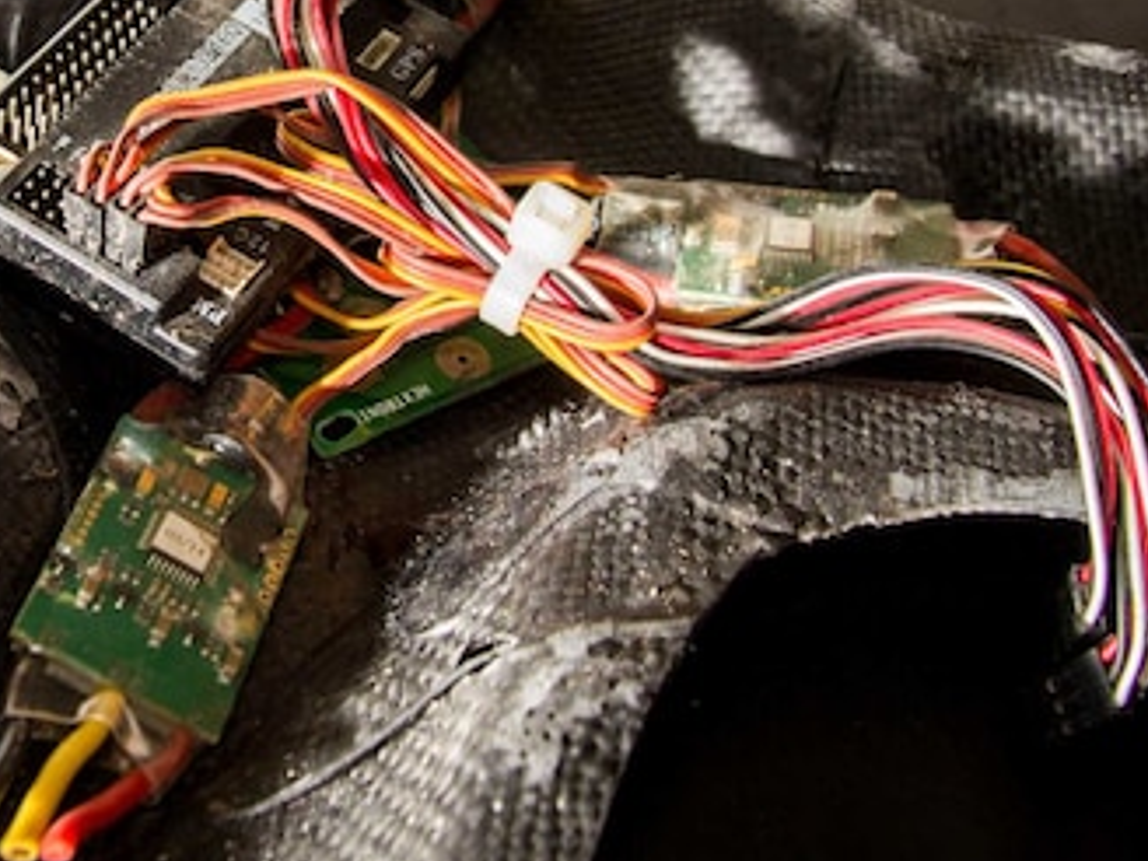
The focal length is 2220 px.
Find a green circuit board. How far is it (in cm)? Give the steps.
Position in the image: (166, 568)
Edges: (120, 687), (239, 379)
Apparent size = sqrt((239 - 120)**2 + (687 - 379)**2) = 330 px
Physical size ~ 3.7 cm
Distance from the camera = focal length * physical size / apparent size = 2220 * 3.7 / 330 = 24.9 cm
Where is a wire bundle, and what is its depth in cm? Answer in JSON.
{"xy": [638, 316], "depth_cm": 24.7}
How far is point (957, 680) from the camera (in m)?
0.251
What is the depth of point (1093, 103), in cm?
28.7
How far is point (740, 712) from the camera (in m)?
0.248
